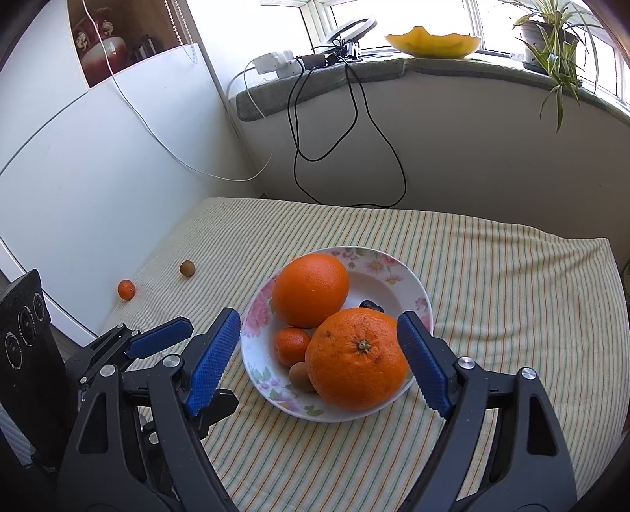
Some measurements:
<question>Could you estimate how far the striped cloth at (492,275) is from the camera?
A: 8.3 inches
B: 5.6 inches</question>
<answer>A: 8.3 inches</answer>
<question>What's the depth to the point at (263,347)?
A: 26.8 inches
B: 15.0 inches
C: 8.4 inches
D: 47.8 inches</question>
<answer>C: 8.4 inches</answer>
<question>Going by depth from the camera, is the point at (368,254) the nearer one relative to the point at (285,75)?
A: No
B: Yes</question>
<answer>B: Yes</answer>
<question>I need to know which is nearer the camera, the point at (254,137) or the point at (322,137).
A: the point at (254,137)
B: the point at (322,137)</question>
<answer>B: the point at (322,137)</answer>
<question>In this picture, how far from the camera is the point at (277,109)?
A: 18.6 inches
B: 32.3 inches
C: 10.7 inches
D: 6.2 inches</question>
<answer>A: 18.6 inches</answer>
